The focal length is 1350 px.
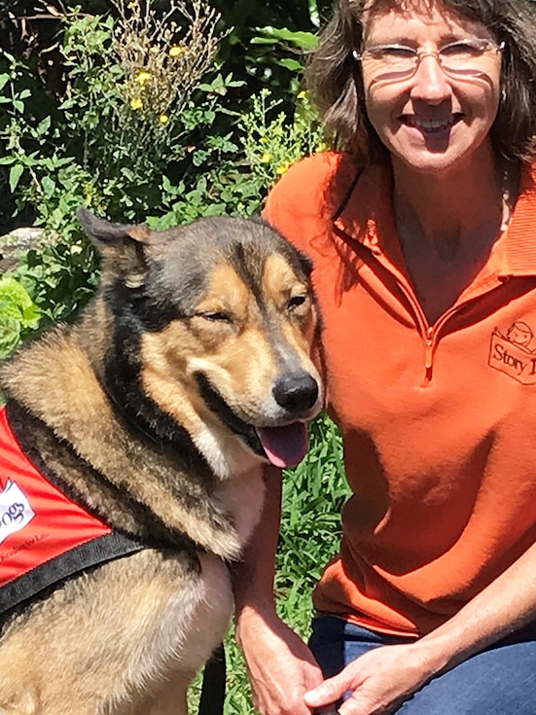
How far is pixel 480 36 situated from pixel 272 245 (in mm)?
620

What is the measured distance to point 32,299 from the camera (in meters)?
5.27

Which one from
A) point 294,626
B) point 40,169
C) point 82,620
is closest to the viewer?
point 82,620

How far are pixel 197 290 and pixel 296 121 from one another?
316 centimetres

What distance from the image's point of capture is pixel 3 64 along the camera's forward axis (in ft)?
22.9

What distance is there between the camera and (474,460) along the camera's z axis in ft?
9.46

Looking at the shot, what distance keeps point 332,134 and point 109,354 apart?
81 cm

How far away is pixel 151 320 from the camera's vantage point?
2.84 metres

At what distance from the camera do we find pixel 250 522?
297 centimetres

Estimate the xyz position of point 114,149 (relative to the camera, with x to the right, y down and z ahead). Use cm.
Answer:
(-61, -82, 539)

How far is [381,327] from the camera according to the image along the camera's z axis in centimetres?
297

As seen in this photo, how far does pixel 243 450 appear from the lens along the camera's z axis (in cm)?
287

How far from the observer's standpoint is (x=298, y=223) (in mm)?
3179

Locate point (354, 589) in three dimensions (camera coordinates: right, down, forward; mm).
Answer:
(207, 554, 3220)

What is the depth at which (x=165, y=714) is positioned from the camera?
3.09 metres

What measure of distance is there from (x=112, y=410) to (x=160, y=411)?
12 cm

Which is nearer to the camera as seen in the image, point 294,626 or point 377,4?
point 377,4

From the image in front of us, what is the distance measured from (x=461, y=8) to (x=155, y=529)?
4.14 ft

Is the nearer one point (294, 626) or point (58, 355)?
point (58, 355)

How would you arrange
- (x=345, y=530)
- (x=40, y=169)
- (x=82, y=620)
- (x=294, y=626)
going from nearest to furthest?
(x=82, y=620) < (x=345, y=530) < (x=294, y=626) < (x=40, y=169)

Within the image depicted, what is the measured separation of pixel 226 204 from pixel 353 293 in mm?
2417

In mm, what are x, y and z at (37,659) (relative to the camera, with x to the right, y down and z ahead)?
(-466, 610, 2725)

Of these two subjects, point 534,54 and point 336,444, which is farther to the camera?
point 336,444
